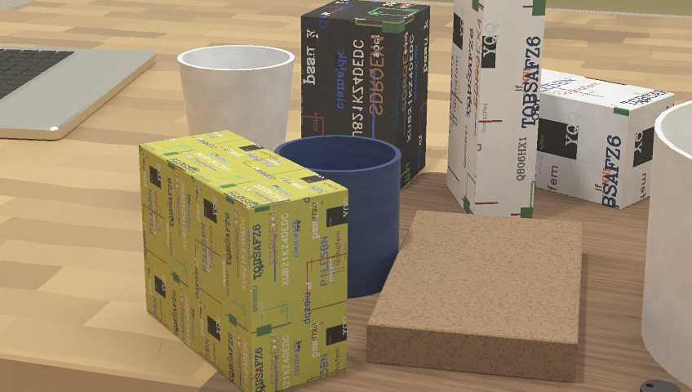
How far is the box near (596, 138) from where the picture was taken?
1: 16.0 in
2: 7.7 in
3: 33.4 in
3
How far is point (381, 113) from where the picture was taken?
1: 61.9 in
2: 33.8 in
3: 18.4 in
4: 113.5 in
2
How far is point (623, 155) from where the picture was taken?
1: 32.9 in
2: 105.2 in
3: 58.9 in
1
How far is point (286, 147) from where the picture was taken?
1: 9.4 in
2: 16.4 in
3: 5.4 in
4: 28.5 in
4
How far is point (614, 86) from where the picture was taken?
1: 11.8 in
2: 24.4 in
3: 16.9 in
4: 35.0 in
4
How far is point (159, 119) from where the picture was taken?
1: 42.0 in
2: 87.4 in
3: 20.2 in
1
